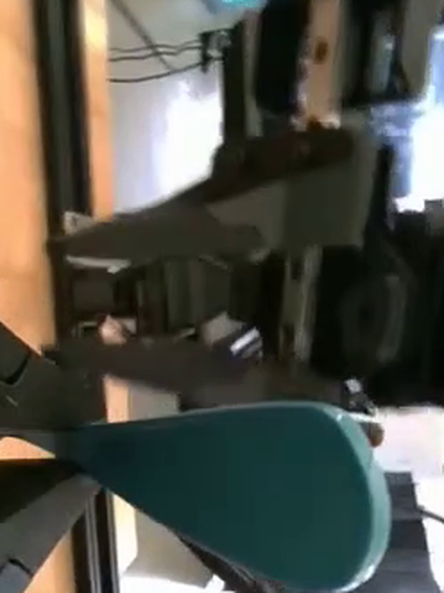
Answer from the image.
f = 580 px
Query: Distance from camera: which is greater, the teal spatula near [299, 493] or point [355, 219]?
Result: point [355, 219]
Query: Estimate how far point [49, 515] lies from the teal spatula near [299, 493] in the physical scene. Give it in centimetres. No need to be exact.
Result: ~3 centimetres
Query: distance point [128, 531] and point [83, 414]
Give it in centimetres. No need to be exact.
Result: ~71 centimetres
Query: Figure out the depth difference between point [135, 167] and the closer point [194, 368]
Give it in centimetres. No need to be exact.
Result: ~286 centimetres
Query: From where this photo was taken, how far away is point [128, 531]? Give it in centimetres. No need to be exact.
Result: ~73 centimetres
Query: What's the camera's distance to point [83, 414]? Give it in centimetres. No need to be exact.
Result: ~9 centimetres
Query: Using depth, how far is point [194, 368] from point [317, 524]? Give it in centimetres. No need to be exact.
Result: ~9 centimetres
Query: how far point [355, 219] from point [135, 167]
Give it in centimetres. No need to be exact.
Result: ~296 centimetres
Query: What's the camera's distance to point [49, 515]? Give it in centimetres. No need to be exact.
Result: ~8 centimetres
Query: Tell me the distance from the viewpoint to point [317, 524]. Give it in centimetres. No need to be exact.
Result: ~7 centimetres
